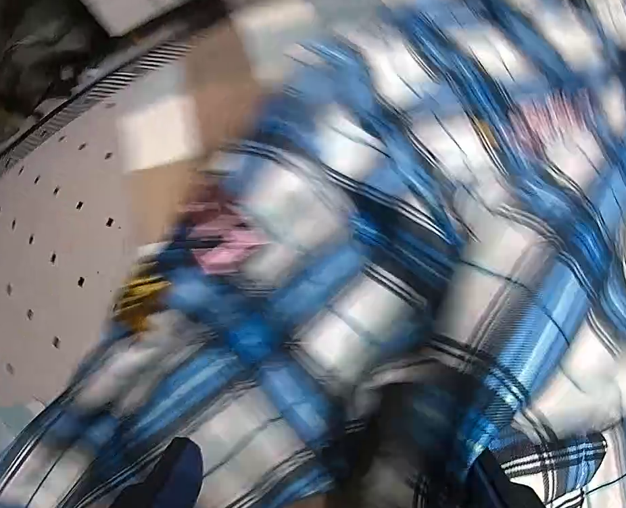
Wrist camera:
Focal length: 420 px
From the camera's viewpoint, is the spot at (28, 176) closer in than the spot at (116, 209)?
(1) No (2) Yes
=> (1) No
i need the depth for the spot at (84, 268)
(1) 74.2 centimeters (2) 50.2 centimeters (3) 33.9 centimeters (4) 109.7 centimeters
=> (1) 74.2 centimeters
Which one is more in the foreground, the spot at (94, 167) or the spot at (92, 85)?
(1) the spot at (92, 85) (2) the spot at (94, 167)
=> (2) the spot at (94, 167)
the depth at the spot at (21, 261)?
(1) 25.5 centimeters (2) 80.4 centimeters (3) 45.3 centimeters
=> (2) 80.4 centimeters
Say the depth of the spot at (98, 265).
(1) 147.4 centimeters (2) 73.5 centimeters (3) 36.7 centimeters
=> (2) 73.5 centimeters
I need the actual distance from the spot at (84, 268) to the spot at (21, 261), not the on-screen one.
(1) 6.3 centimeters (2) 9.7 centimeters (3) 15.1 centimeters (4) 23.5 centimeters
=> (4) 23.5 centimeters
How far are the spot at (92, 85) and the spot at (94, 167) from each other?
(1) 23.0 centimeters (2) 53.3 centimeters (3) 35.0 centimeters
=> (3) 35.0 centimeters
